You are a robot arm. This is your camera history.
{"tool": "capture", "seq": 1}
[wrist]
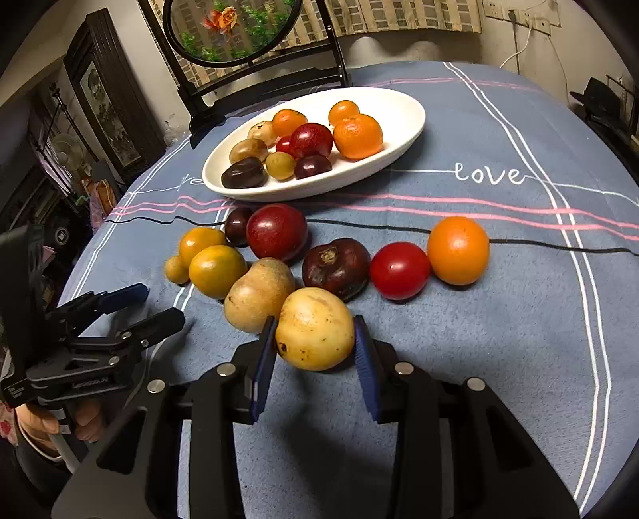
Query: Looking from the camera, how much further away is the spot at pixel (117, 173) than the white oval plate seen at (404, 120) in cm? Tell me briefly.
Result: About 114.7 cm.
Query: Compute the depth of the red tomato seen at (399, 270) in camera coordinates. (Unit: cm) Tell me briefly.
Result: Maybe 11.9 cm.
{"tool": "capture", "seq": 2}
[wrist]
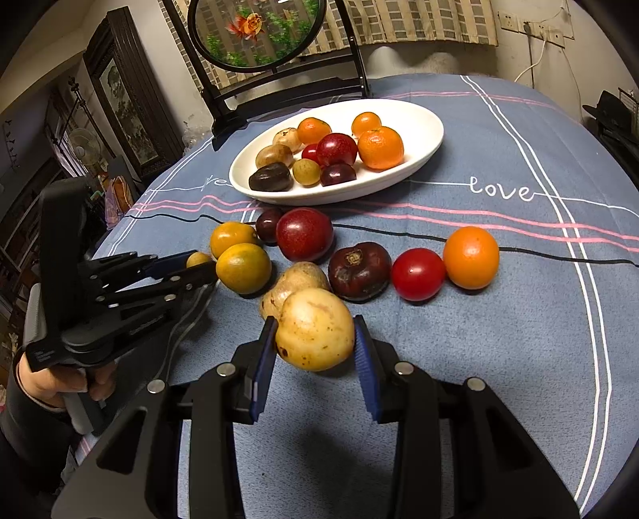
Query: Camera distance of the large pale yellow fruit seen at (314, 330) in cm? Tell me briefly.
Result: Close to 9.9 cm.
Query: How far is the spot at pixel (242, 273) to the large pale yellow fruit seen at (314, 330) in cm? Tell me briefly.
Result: Best guess: 8.5 cm.
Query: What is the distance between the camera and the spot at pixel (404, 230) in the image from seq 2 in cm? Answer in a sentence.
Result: It's 17.8 cm away.
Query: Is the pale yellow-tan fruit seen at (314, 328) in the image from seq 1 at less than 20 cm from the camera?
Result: yes
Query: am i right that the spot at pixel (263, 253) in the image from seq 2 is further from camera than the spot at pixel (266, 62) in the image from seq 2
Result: no
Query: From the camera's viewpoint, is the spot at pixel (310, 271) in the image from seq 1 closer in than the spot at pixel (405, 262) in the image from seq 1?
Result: no
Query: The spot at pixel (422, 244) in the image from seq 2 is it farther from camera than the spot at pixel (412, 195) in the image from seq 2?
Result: no
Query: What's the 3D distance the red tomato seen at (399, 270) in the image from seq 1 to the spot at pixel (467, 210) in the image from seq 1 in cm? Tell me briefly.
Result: About 8.4 cm.
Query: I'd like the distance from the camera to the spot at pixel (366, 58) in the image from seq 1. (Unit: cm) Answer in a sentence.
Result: It's about 75.9 cm away.
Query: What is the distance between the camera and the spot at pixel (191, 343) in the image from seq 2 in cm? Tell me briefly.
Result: Looks like 16.7 cm.
